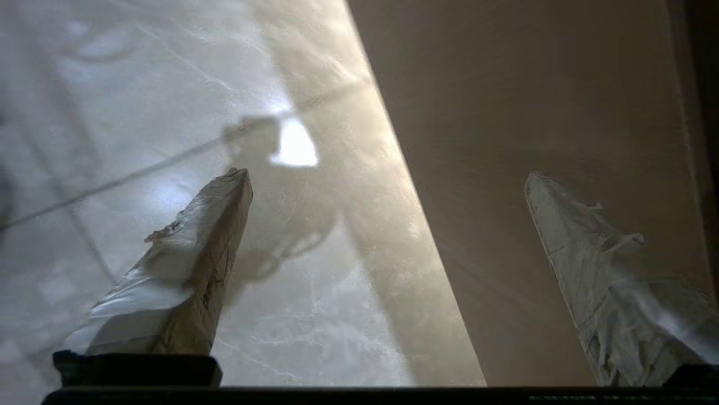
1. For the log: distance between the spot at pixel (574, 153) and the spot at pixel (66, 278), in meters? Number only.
0.599
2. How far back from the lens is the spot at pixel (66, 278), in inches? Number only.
18.9
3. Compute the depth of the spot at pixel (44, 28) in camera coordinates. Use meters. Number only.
0.429
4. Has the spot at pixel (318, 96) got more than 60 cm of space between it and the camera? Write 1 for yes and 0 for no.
0
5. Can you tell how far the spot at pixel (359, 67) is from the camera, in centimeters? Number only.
50.6
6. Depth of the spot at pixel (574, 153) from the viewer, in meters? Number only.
0.130
